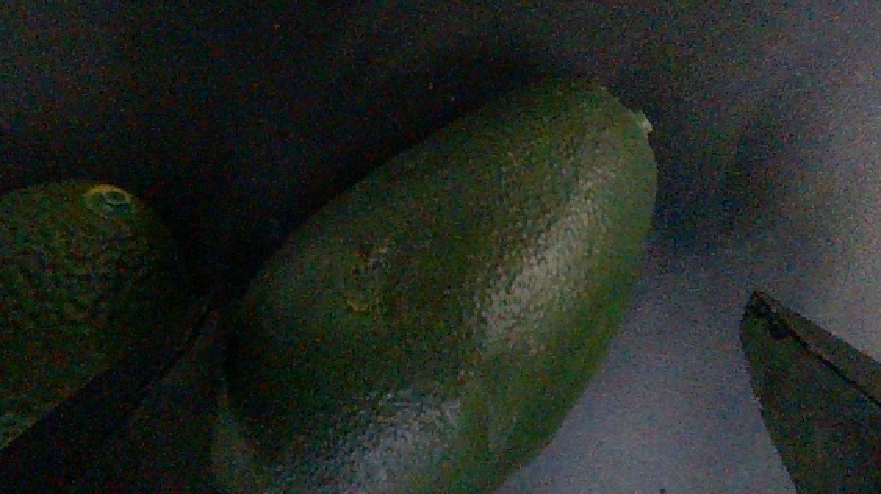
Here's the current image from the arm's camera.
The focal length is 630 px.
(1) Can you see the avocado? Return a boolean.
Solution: true
